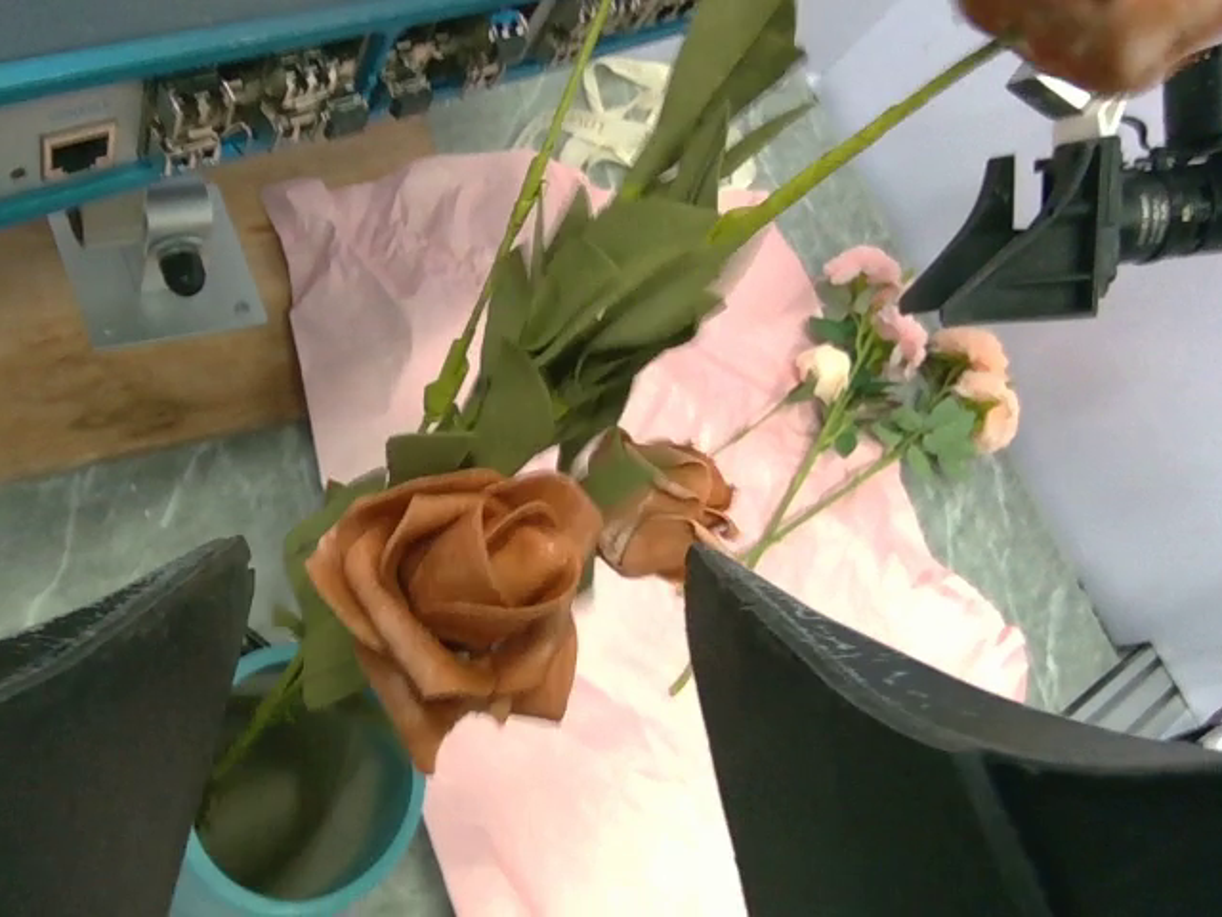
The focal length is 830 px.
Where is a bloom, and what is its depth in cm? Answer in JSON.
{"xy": [671, 516], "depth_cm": 21.0}
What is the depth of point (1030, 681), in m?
0.717
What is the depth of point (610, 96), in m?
0.742
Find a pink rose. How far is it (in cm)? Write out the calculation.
Pixel: (980, 390)
Edge pixels: (976, 372), (1006, 446)
Span in the image = √((1006 − 976)² + (446 − 372)²) = 80 px
True span ≈ 7.5 cm
Depth = focal length × true span / span in the image = 830 × 7.5 / 80 = 77.8 cm
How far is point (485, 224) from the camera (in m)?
0.560
